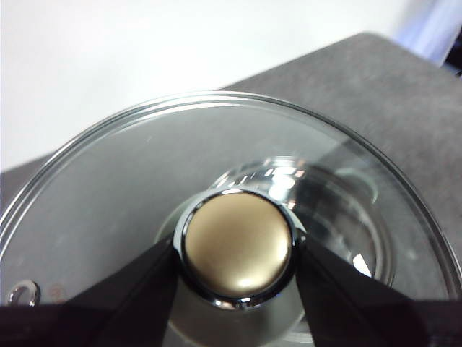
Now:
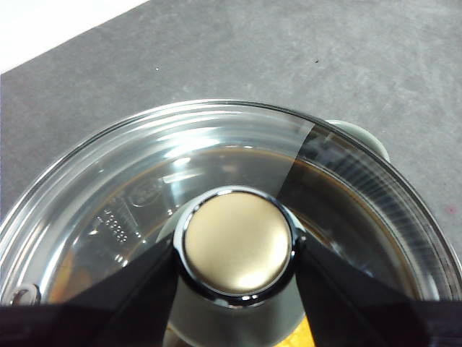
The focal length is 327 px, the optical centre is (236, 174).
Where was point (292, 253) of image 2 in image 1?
moved
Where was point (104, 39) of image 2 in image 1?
hidden
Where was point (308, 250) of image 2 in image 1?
on the gripper
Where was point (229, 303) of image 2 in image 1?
moved
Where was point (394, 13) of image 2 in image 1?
[422, 103]
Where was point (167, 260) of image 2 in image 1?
on the gripper
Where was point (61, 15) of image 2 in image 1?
[198, 80]
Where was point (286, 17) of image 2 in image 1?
[341, 97]
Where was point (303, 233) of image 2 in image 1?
on the gripper
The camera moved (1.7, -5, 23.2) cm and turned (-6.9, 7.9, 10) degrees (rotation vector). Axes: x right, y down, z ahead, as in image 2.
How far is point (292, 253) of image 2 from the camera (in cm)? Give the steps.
In image 1: it moved, so can't triangulate
Estimated depth ~ 11.4 cm
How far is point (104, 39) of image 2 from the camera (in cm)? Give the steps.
In image 1: hidden, so can't triangulate
Estimated depth ~ 48.7 cm
